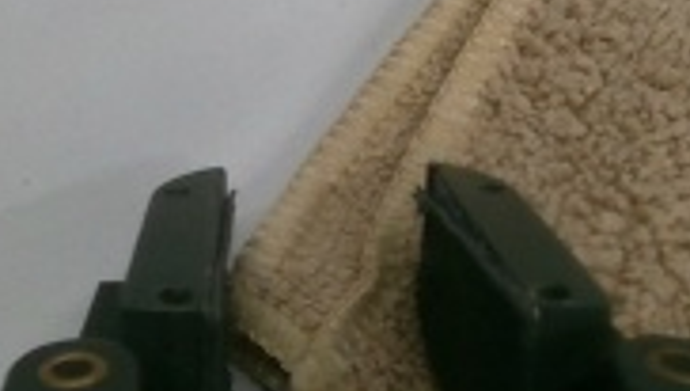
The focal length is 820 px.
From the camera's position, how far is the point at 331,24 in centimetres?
13.5

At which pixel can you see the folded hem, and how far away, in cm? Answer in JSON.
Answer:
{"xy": [327, 248], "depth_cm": 9.7}

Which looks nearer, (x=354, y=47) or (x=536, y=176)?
(x=536, y=176)

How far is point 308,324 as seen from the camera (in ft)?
0.302

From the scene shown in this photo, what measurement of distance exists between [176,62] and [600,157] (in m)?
0.062

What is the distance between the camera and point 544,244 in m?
0.082

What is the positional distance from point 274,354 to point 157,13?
6.3 centimetres

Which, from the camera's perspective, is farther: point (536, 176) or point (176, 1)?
point (176, 1)

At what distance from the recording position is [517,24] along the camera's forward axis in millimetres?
119

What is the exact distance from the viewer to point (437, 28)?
0.390ft

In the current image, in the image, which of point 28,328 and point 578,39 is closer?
point 28,328

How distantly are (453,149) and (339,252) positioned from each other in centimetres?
2.0

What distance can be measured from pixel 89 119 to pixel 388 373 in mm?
58

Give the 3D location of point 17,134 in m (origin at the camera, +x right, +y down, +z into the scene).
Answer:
(-0.047, -0.009, 0.112)

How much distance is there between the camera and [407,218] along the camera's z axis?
99 mm

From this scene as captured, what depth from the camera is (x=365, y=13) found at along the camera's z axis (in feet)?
0.451

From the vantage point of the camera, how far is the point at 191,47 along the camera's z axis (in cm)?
12.6

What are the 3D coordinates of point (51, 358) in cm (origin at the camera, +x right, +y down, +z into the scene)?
(-2.4, 1.4, 6.6)
